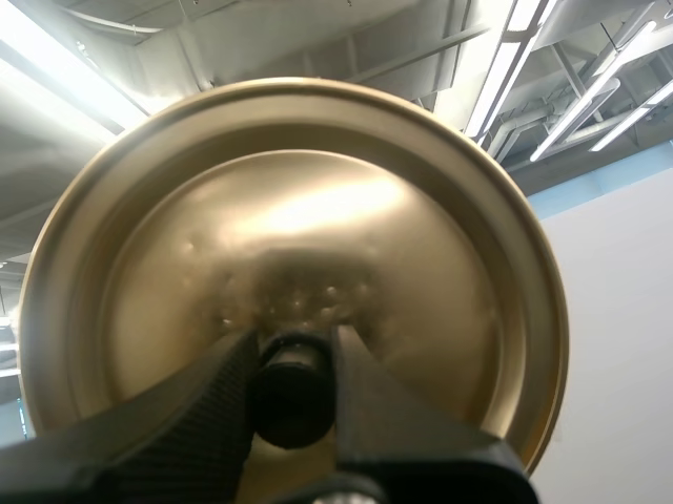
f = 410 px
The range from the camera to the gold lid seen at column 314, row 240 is 0.14 m.
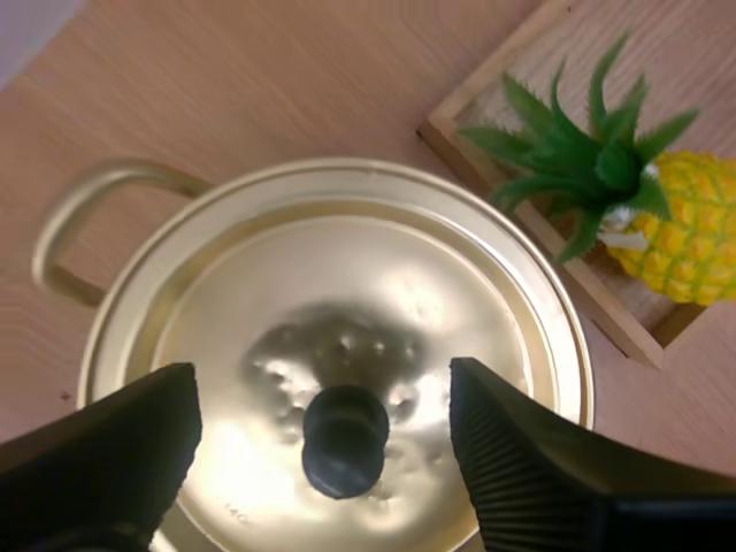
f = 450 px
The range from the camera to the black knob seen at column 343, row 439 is 0.12 m.
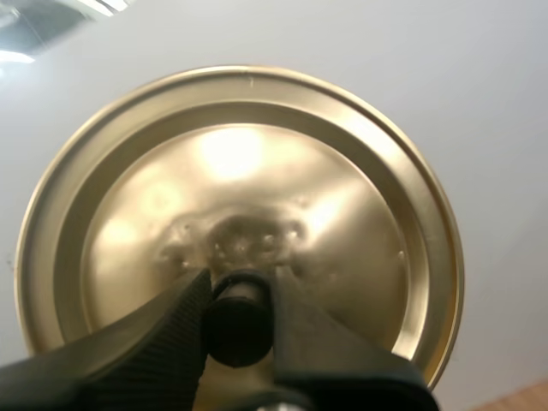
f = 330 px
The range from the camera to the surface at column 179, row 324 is 0.09 m.
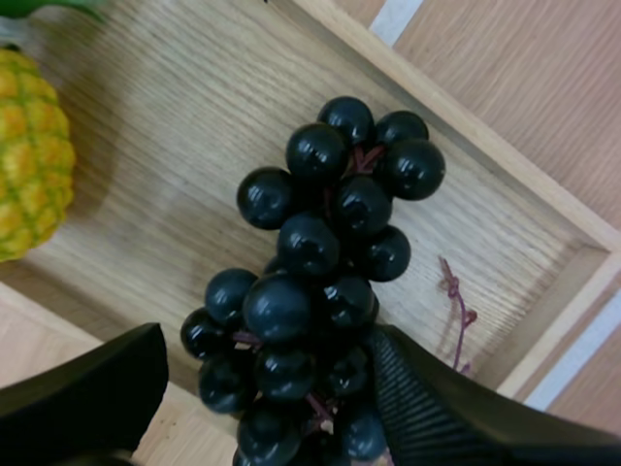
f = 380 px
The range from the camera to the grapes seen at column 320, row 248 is 0.11 m.
